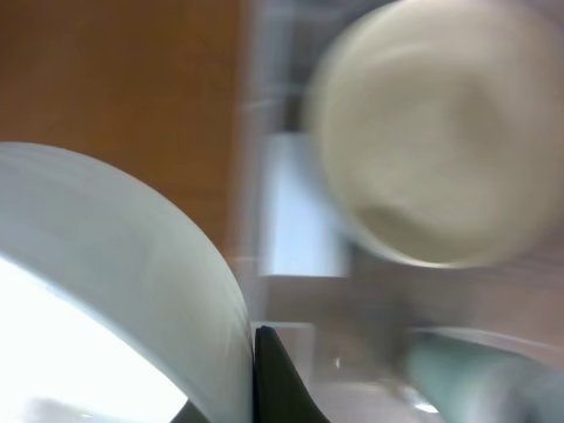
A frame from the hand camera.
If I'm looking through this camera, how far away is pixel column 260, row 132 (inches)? Roughly 13.5 in.
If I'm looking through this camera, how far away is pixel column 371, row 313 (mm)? Roughly 360 mm from the viewpoint.
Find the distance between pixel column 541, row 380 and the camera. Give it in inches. Roughly 10.5 in.
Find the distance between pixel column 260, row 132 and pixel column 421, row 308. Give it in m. Looks like 0.226 m.
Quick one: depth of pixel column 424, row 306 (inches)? Roughly 14.8 in from the viewpoint.
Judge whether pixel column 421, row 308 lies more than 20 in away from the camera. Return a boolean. false
